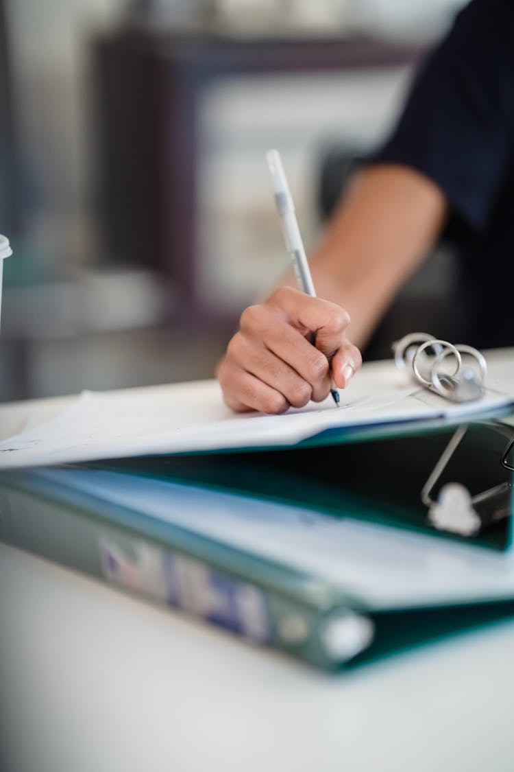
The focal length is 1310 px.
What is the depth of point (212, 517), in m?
0.59
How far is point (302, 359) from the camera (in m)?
0.65
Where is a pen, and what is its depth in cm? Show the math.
Pixel: (291, 230)
Opposite edges: (271, 149), (338, 405)
Span in pixels = sqrt((338 - 271)**2 + (405 - 149)**2) = 265 px
Physical span ~ 14.2 cm
Distance = focal length * physical span / span in pixels = 1310 * 14.2 / 265 = 70.2 cm
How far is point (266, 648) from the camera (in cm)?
56.6
